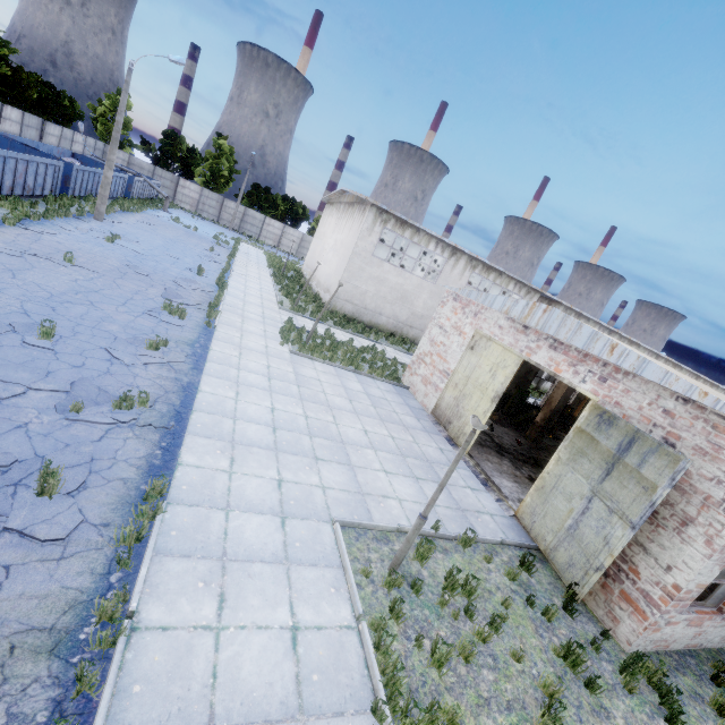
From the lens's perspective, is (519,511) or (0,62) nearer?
(519,511)

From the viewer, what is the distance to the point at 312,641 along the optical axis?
4.93 metres

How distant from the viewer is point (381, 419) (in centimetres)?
1276

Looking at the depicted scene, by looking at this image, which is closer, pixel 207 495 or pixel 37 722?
pixel 37 722

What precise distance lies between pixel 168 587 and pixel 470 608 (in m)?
4.94

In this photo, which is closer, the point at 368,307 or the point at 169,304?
the point at 169,304

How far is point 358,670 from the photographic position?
485cm

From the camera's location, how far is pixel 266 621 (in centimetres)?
492

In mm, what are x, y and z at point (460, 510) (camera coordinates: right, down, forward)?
(2579, 3890, 9539)

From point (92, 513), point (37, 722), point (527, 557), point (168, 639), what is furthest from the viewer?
point (527, 557)

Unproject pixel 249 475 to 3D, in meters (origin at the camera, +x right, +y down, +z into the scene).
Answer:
(-2.30, 2.30, 7.39)

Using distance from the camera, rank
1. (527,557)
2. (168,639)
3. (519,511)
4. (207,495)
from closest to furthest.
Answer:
(168,639), (207,495), (527,557), (519,511)

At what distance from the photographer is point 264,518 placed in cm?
653

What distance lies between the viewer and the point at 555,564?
865cm

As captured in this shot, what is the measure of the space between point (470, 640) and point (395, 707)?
208 cm

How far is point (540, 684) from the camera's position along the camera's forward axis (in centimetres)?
574

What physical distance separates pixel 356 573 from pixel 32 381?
23.8 ft

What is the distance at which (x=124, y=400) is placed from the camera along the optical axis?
25.5ft

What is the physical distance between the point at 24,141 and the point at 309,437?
3201 centimetres

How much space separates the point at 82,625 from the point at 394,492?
6351mm

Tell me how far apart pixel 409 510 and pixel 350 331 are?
16310mm

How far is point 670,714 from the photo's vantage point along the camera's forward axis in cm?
612

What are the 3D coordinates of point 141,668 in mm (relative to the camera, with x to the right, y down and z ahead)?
(-2396, 3315, 3922)
